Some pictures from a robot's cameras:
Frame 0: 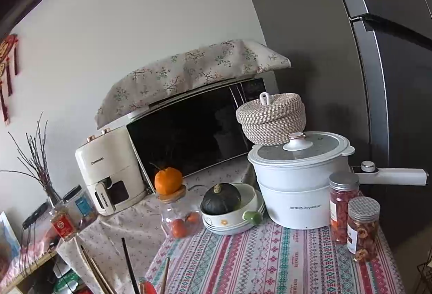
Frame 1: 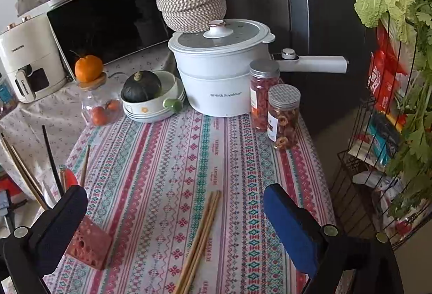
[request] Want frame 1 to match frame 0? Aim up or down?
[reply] Up
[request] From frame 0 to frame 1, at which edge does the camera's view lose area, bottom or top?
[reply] Top
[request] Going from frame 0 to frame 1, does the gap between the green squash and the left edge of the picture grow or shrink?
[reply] Shrink
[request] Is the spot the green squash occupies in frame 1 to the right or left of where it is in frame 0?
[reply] Left
